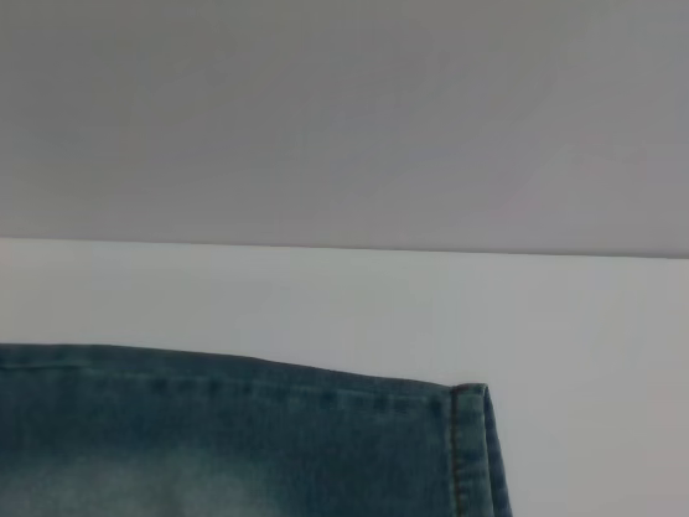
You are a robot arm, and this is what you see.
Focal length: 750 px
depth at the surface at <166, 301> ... 45.3 cm
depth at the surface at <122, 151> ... 44.1 cm
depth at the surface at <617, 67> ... 39.2 cm
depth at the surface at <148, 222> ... 48.3 cm
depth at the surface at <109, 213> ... 47.9 cm
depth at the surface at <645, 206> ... 45.2 cm
